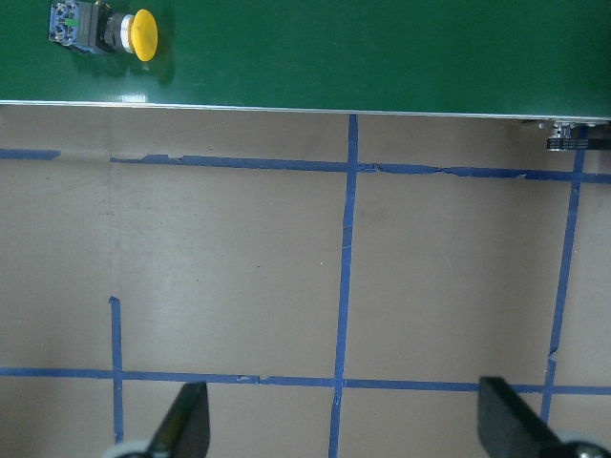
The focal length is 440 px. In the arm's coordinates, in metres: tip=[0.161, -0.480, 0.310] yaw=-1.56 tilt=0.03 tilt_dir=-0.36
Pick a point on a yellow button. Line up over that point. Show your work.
Yellow button: pixel (143, 29)
Spot straight below the gripper: (316, 258)
Offset right in the picture ≈ -0.138 m
Offset up in the picture ≈ 0.207 m
Picture right, in the arm's axes = (cos(yaw), sin(yaw)) = (cos(-1.56), sin(-1.56)) = (0.011, -1.000)
Picture up, in the arm's axes = (-sin(yaw), cos(yaw)) = (1.000, 0.011)
Move = offset right * picture right + offset up * picture up = -0.138 * (0.011, -1.000) + 0.207 * (1.000, 0.011) = (0.205, 0.140) m
Goal = tip + move = (0.161, -0.480) + (0.205, 0.140) = (0.366, -0.340) m
Distance to move = sqrt(0.205^2 + 0.140^2) = 0.248 m
Lined up before moving (within 0.02 m)? 0.248 >= 0.02, so no
